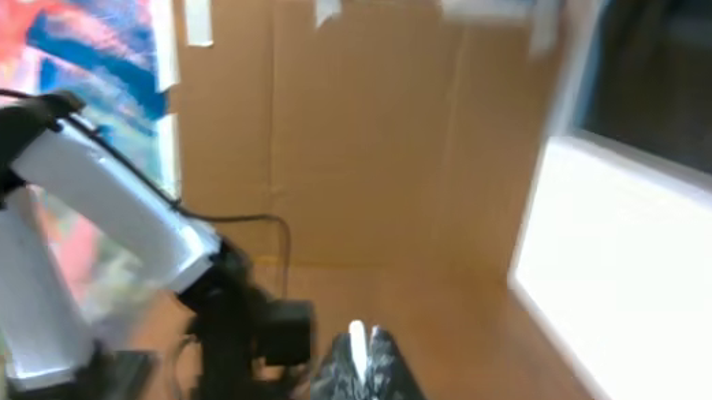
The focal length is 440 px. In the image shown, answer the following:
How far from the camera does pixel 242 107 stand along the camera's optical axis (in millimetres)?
950

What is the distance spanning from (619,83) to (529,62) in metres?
0.20

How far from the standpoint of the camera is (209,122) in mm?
962

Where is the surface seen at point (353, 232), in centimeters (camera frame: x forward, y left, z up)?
(105.3, 0.7, -7.8)

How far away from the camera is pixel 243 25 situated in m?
0.90

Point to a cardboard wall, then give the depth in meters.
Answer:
[368,124], 0.967 meters

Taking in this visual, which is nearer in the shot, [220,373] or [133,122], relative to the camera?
[220,373]

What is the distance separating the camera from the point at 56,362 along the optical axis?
419 millimetres

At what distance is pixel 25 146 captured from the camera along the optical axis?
318 mm

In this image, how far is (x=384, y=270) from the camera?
41.13 inches

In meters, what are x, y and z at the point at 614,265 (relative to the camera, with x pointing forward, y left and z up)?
(0.737, -0.429, -0.109)

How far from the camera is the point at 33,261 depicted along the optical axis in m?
0.38

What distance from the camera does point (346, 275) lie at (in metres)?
1.01

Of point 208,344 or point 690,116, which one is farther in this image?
point 690,116

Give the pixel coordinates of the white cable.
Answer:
[357,341]

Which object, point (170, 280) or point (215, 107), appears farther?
point (215, 107)

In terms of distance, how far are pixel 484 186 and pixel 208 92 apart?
646 mm

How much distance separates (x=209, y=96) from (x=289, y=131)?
183mm

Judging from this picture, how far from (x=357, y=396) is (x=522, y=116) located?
39.22 inches
